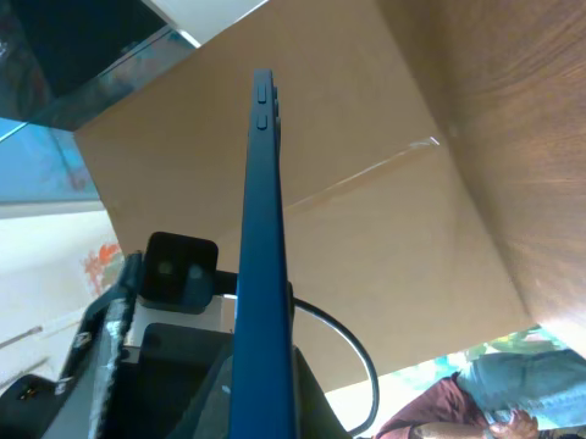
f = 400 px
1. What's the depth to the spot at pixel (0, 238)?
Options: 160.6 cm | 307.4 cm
160.6 cm
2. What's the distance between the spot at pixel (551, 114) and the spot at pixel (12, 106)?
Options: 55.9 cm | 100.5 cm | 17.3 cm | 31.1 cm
100.5 cm
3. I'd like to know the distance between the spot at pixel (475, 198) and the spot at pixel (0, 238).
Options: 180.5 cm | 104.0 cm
180.5 cm
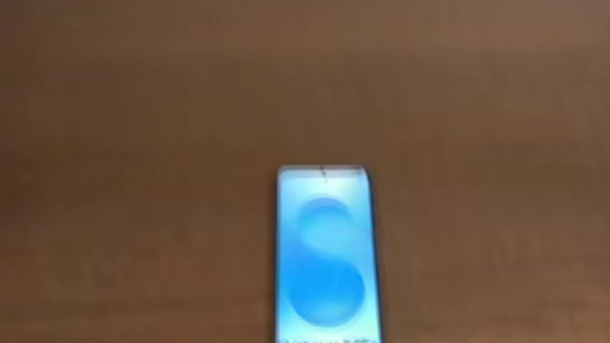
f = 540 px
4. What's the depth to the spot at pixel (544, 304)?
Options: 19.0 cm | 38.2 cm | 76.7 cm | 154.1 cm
38.2 cm
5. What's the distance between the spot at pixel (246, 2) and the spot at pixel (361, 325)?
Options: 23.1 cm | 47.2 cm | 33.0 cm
33.0 cm
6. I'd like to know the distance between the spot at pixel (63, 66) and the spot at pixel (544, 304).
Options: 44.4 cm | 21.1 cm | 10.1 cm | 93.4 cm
44.4 cm
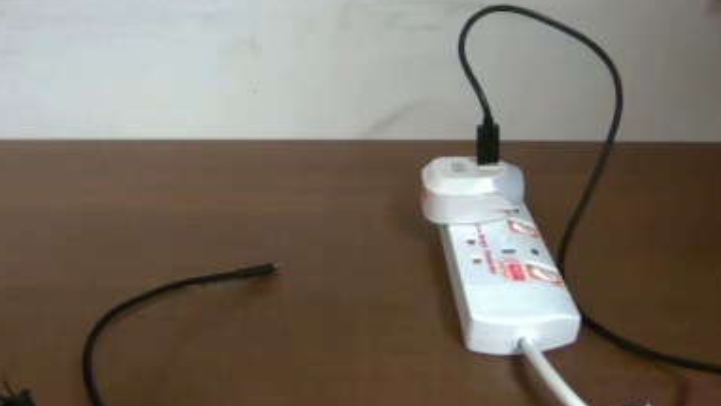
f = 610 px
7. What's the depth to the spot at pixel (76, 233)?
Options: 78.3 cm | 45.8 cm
45.8 cm
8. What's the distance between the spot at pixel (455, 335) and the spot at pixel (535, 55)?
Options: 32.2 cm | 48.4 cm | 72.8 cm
32.2 cm
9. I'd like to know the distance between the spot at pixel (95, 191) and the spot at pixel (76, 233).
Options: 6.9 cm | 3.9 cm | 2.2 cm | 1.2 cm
6.9 cm
